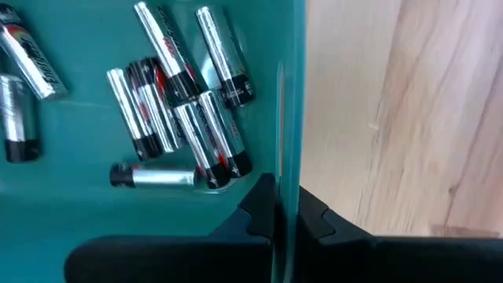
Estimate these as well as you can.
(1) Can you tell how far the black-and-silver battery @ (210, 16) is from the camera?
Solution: about 12 centimetres
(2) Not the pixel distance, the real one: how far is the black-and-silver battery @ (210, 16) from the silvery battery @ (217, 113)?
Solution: about 4 centimetres
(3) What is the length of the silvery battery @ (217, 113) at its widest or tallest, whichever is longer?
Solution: about 5 centimetres
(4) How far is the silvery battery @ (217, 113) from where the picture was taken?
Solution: about 13 centimetres
